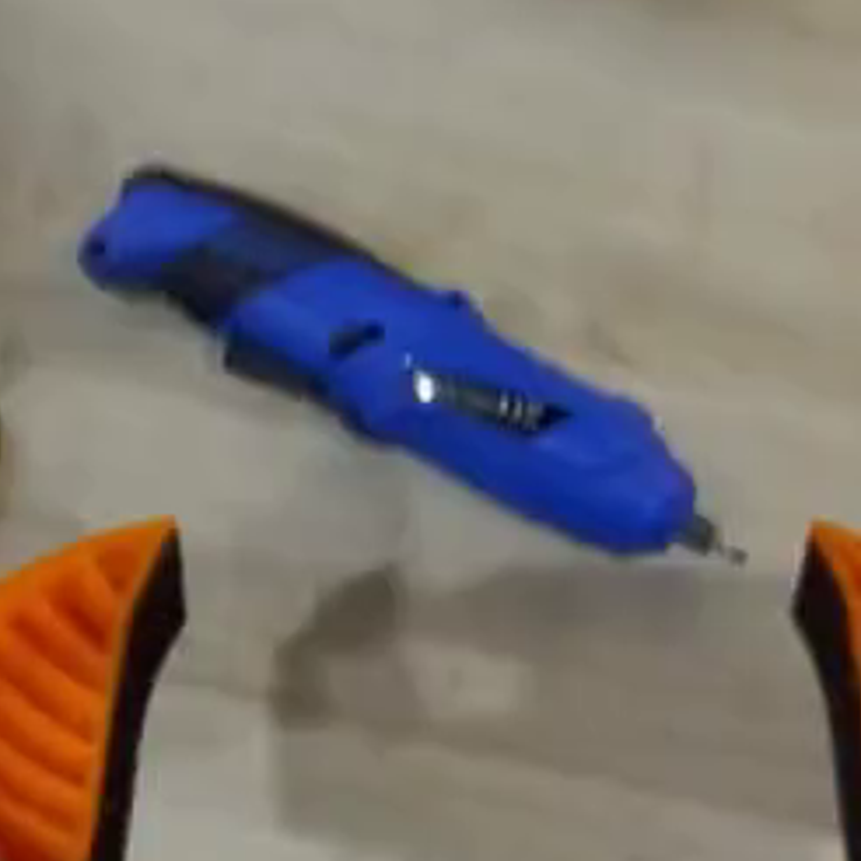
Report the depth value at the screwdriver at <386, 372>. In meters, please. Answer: 0.377 m
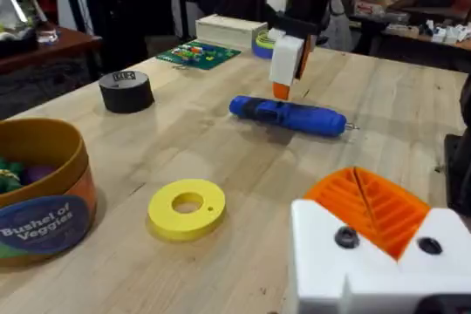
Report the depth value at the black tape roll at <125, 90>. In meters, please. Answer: 0.554 m
